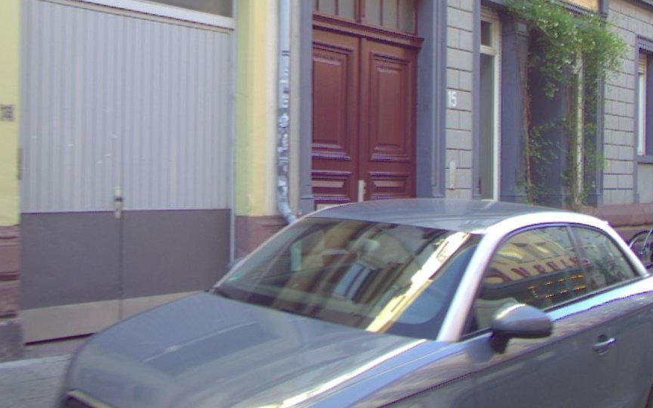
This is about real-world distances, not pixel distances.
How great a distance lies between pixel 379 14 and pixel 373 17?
369 mm

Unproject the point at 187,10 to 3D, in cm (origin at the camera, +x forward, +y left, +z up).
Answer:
(678, 128, 171)

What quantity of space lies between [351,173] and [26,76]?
412 cm

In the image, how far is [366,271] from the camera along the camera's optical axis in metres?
4.87

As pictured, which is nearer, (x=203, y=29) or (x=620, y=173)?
(x=203, y=29)

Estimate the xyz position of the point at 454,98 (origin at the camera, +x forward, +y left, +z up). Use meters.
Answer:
(9.89, -1.57, 1.29)

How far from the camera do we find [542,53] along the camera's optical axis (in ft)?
37.3

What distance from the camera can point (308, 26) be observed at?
25.2ft

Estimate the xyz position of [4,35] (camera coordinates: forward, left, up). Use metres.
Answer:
(5.21, 2.36, 1.20)

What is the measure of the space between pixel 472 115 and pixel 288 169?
363cm

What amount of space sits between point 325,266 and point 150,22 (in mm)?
3148

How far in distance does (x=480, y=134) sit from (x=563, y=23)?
183 cm

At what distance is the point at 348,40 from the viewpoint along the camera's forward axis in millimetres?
8594

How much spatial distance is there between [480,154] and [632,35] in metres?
4.42

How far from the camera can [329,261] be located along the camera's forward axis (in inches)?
183

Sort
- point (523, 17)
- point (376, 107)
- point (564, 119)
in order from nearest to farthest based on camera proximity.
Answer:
point (376, 107) → point (523, 17) → point (564, 119)

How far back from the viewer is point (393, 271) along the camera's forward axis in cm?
480

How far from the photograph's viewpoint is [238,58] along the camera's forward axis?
7247 mm

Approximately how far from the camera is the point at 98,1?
6.08 meters

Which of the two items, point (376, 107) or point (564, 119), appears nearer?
point (376, 107)

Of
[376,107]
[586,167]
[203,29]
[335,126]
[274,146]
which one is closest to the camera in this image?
[203,29]

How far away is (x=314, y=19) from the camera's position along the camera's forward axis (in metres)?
8.04

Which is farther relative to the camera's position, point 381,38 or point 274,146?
point 381,38
